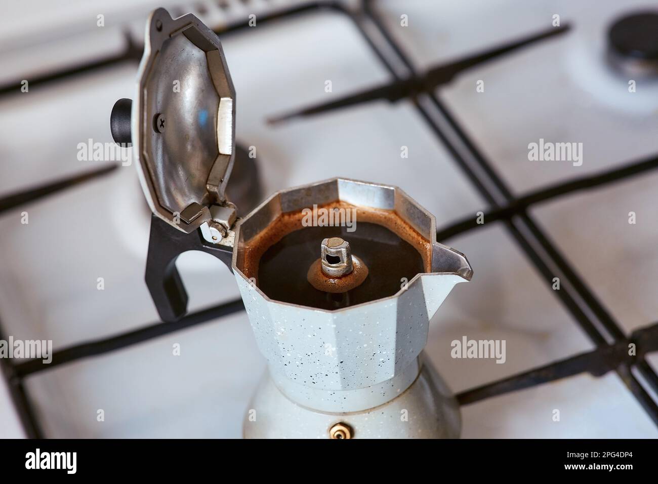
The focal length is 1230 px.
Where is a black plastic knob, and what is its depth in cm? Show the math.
Location: (121, 121)
Endpoints: (120, 144), (123, 98)
Apparent span = sqrt((123 - 120)**2 + (144 - 98)**2) = 46 px
True span ~ 1.9 cm
Distance = focal length * true span / apparent span = 1230 * 1.9 / 46 = 50.8 cm
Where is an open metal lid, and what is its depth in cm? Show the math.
Location: (182, 119)
Endpoints: (180, 18), (186, 232)
Apparent span = sqrt((186 - 180)**2 + (232 - 18)**2) = 214 px
True span ~ 9.3 cm
Distance = focal length * true span / apparent span = 1230 * 9.3 / 214 = 53.5 cm
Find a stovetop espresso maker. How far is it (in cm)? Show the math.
Location: (291, 258)
Endpoints: (140, 65), (433, 437)
Apparent span = sqrt((433 - 140)**2 + (437 - 65)**2) = 474 px
True span ~ 20.7 cm
Distance = focal length * true span / apparent span = 1230 * 20.7 / 474 = 53.7 cm
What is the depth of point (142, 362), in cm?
66.5
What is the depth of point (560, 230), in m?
0.712
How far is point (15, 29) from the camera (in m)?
0.810
